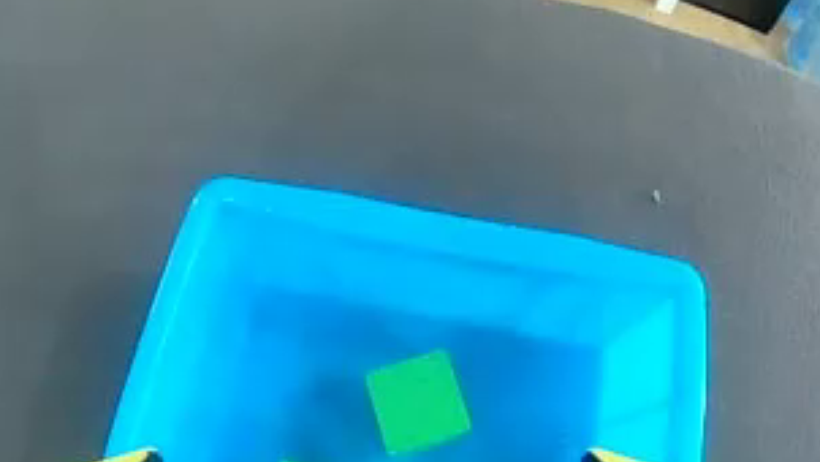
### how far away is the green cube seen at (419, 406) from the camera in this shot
Approx. 0.186 meters.

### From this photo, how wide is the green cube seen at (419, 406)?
Approx. 0.029 meters.

